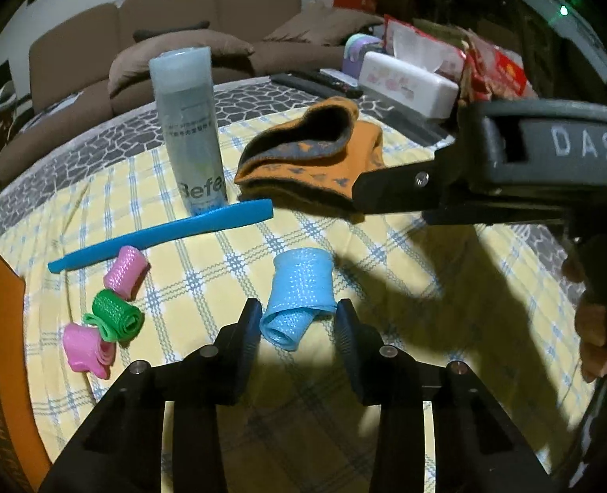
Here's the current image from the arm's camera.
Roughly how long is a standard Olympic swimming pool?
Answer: 50 metres
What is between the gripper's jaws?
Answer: A light blue rolled-up piece of textured material is between the jaws.
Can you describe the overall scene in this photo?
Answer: A black gripper reaches over a table covered with a pale yellow checked cloth. Small coloured rolls, a long blue item, a clear cylindrical container and a folded orange and dark cloth are laid out on it. A brown sofa with cushions is in the background.
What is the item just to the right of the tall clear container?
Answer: It is a folded orange cloth with dark patterned parts.
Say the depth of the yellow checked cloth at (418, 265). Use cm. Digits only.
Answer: 16.0
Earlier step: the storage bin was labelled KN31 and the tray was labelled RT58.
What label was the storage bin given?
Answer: KN31
